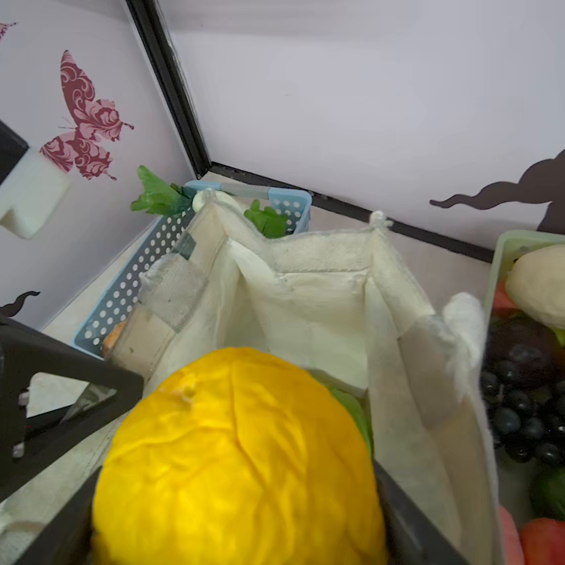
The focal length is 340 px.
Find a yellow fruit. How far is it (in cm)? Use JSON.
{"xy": [236, 498], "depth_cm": 6.4}
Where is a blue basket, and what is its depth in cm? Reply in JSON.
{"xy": [289, 202], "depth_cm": 45.1}
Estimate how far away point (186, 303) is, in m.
0.214
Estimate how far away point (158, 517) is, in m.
0.065
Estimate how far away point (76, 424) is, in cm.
17.0
